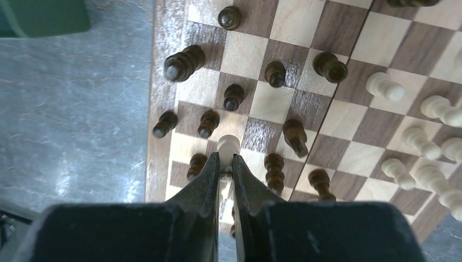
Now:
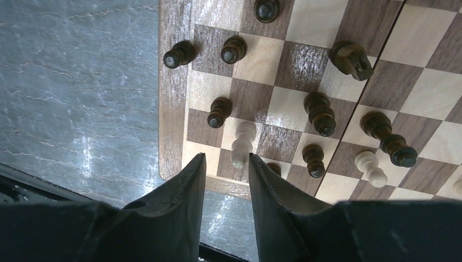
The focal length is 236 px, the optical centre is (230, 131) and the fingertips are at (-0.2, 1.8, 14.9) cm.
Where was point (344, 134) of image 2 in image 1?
[296, 184]
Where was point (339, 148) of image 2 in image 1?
[293, 195]
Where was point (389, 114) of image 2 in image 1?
[329, 172]
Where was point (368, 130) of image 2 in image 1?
[312, 184]
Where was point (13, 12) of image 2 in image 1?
[22, 74]
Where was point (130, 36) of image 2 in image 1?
[124, 98]
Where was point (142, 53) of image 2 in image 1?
[133, 111]
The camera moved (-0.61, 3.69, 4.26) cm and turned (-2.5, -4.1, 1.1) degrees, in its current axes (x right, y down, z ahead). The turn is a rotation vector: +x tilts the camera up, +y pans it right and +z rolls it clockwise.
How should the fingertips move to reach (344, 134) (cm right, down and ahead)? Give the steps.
Same point in image 1: (296, 184)
Lens distortion: small
With the camera's turn undone = (296, 184) rotated by (2.5, 4.1, -1.1) degrees = (315, 173)
Shift in y = 173 − 134 = 39 px
Pixels from centre = 173 − 131 = 42 px
Depth = (focal length × move down − pixels from centre × move ahead) ÷ shift = (236 × 3.69 − 42 × 4.26) ÷ 39 = (870.84 − 178.92) ÷ 39 = 691.92 ÷ 39 = 17.7 cm
Right of the camera ≈ 8.7 cm
Down from the camera ≈ 0.2 cm
Offset = (right, down, depth) − fingertips = (8.7, 0.2, 17.7) − (-0.2, 1.8, 14.9) = (8.9, -1.6, 2.8) cm
Between the fingers? no
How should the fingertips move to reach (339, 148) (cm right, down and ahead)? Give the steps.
Same point in image 1: (293, 195)
Lens distortion: small
With the camera's turn undone = (293, 195) rotated by (2.5, 4.1, -1.1) degrees = (312, 184)
Shift in y = 184 − 148 = 36 px
Pixels from centre = 184 − 131 = 53 px
Depth = (focal length × move down − pixels from centre × move ahead) ÷ shift = (236 × 3.69 − 53 × 4.26) ÷ 36 = (870.84 − 225.78) ÷ 36 = 645.06 ÷ 36 = 17.9 cm
Right of the camera = (x − centre x) × depth ÷ focal length = (339 − 230) × 17.9 ÷ 236 = 8.3 cm
Down from the camera = (y − centre y) × depth ÷ focal length = (148 − 131) × 17.9 ÷ 236 = 1.3 cm
Offset = (right, down, depth) − fingertips = (8.3, 1.3, 17.9) − (-0.2, 1.8, 14.9) = (8.5, -0.5, 3.0) cm
Between the fingers? no
